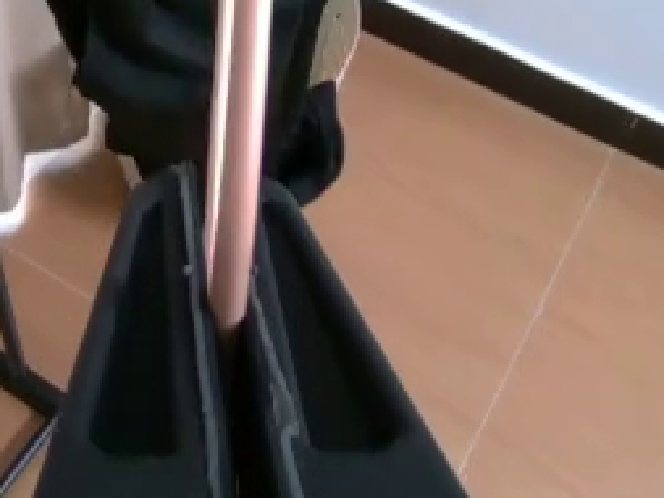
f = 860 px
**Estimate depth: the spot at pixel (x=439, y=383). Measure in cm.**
The spot at pixel (x=439, y=383) sits about 133.7 cm away.

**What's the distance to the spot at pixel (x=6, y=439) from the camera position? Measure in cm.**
Close to 114.4 cm.

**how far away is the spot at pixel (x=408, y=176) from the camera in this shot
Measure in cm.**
Depth: 157.1 cm.

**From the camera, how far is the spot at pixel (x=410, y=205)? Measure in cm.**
Depth: 153.1 cm.

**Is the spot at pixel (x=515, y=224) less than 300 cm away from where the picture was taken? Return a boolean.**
true

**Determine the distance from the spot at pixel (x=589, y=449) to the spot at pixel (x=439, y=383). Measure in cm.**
Approximately 22.4 cm.

